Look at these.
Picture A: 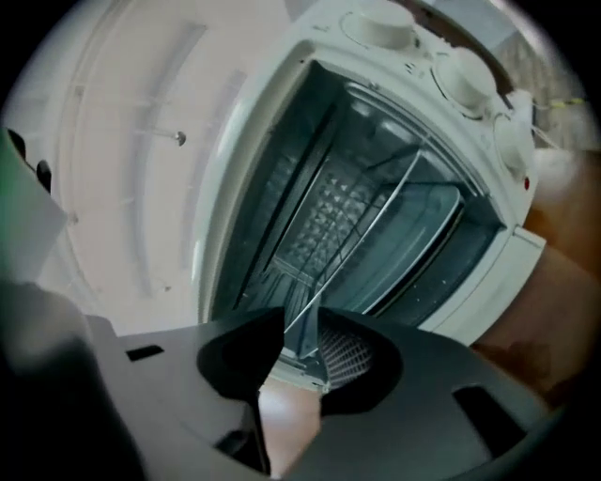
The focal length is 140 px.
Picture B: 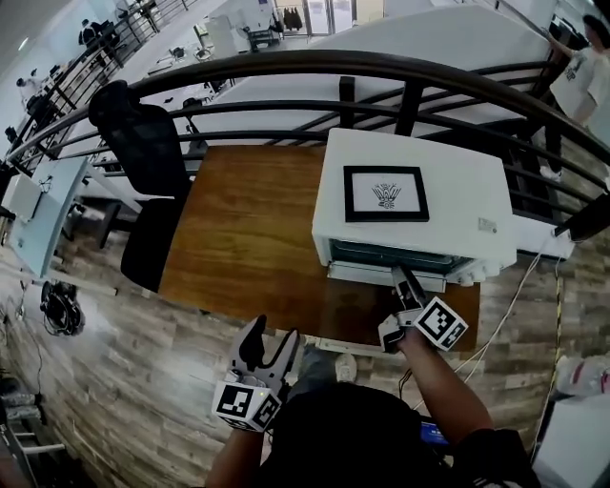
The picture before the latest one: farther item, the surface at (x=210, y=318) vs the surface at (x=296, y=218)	surface at (x=296, y=218)
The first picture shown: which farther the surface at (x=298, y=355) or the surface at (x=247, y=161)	surface at (x=298, y=355)
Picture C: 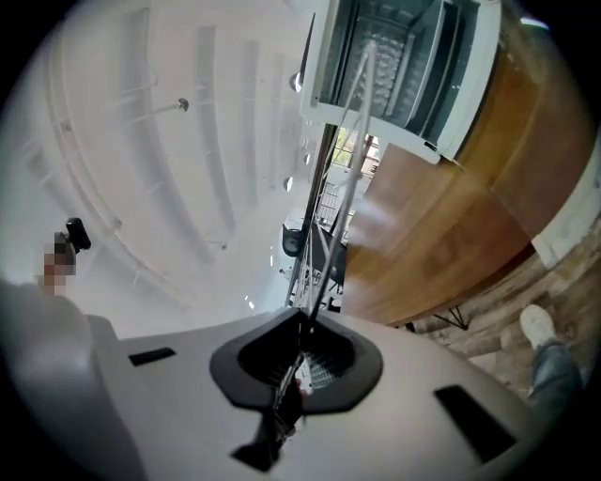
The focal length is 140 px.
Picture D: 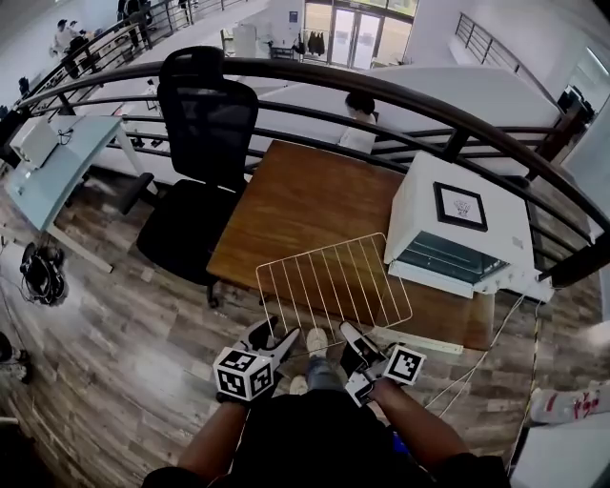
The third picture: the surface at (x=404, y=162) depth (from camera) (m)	0.327
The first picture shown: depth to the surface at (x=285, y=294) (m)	0.311
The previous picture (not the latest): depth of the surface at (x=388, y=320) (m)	0.237
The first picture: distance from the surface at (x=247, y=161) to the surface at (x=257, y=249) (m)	0.115
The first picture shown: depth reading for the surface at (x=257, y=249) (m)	0.176
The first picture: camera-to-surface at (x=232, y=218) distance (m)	0.102
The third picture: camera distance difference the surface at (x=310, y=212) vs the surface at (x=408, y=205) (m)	0.738
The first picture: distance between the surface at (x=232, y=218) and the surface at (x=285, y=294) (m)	0.255
